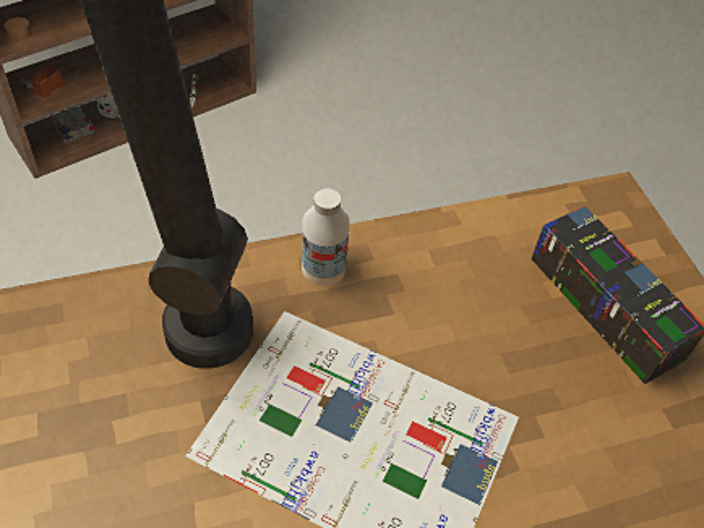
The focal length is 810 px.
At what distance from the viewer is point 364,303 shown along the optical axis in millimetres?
987

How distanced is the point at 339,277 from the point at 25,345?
1.217ft

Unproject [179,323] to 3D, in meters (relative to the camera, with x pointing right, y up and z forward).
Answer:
(-0.193, -0.066, 0.913)

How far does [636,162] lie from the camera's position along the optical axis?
6.952 feet

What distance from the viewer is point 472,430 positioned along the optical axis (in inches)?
35.05

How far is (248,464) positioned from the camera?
0.85 meters

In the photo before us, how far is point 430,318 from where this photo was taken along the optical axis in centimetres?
98.0

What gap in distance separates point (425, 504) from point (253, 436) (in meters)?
0.19

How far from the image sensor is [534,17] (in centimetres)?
250.0

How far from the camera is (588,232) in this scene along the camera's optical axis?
988mm

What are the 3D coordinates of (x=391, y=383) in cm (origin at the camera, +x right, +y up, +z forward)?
(4.5, -13.5, 92.1)

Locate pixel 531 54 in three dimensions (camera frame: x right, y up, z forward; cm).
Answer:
(52.7, 61.7, 238.2)

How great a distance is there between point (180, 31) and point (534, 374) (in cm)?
147.6

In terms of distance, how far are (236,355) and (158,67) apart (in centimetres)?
38.6

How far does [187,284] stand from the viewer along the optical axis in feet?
2.64

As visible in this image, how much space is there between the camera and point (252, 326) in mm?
931
